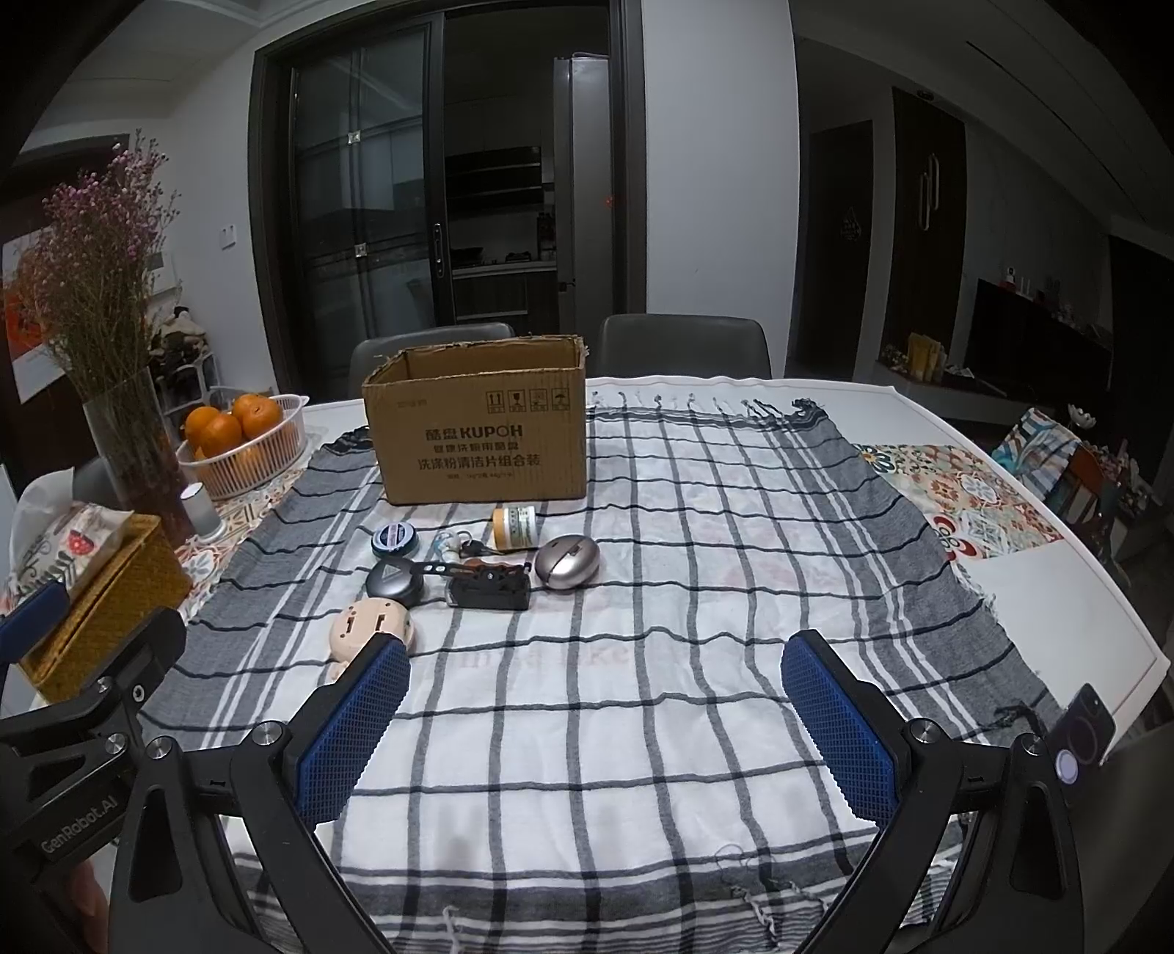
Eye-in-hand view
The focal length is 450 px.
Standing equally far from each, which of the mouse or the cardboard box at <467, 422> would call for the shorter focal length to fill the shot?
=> the cardboard box
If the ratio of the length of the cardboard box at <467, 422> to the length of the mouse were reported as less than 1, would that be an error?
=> yes
